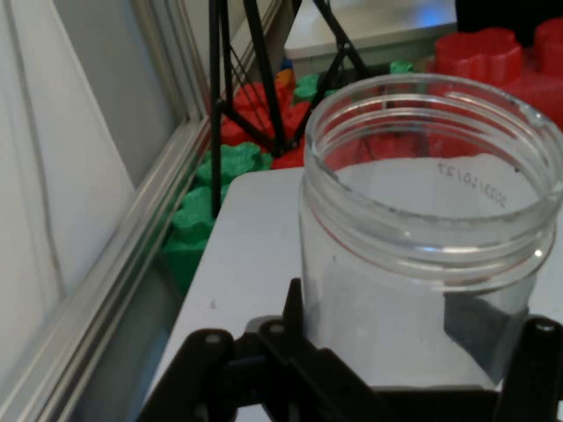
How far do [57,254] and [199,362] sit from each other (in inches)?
26.21

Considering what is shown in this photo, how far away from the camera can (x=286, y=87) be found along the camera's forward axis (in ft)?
4.193

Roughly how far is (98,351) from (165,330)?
0.311m

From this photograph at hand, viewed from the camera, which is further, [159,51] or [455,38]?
[159,51]

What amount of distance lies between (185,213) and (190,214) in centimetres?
1.4

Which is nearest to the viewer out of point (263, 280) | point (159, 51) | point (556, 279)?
point (556, 279)

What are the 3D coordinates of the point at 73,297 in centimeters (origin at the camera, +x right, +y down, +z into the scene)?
(-27.9, 11.4, 72.2)

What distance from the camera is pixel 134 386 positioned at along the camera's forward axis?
87.9 centimetres

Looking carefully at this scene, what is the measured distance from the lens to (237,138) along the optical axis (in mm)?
1103

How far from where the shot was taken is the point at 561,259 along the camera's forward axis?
58.0 centimetres

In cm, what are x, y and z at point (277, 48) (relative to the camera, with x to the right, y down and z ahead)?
(-1.1, -53.6, 173.9)

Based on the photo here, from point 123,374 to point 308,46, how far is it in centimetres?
85.3

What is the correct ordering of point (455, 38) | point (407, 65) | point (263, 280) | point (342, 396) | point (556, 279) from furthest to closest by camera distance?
point (407, 65), point (455, 38), point (263, 280), point (556, 279), point (342, 396)

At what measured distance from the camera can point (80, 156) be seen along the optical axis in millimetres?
776

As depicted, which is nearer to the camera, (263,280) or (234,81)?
(263,280)

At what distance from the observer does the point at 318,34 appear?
1.333 m

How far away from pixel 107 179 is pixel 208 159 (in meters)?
0.258

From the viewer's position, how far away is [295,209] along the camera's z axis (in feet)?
2.495

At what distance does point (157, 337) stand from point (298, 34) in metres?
0.836

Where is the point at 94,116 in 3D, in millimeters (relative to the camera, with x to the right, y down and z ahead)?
(-282, -146, 812)

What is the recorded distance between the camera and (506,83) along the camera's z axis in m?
0.806

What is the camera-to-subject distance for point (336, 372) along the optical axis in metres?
0.109

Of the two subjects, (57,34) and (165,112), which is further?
(165,112)
